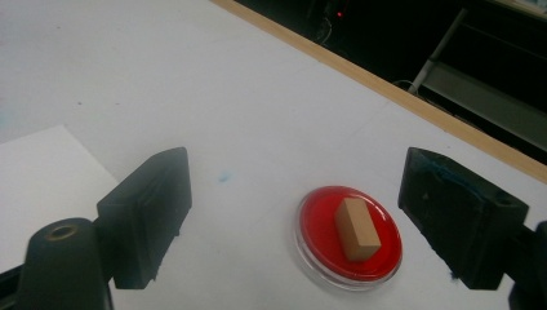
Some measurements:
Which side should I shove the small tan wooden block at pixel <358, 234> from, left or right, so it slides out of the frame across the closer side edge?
Left.

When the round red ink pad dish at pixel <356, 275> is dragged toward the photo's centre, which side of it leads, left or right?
Left.

